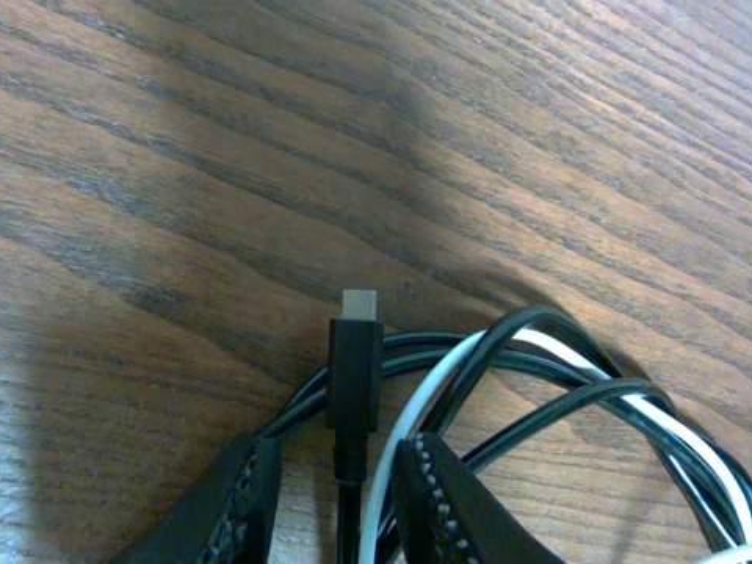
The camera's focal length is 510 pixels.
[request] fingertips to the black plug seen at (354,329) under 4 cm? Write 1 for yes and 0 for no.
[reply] 1
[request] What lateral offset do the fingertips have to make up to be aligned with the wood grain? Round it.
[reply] Left: 4 cm
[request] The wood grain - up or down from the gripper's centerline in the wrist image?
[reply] Up
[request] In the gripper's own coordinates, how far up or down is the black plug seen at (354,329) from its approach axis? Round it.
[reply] Up: 2 cm
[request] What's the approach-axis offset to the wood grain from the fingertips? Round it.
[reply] 3 cm
